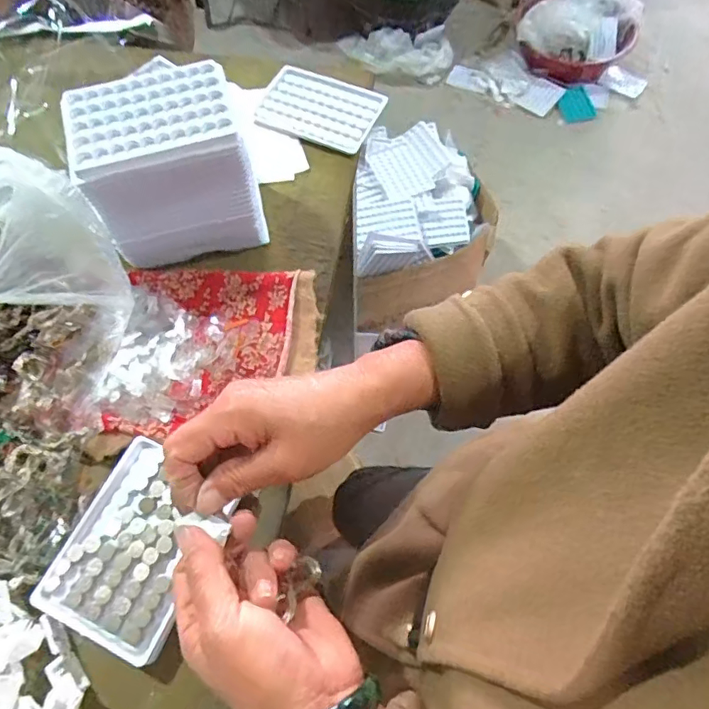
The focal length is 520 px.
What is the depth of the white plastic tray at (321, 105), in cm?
57.9
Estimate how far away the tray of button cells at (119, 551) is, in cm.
37.7
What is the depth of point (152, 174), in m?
0.413
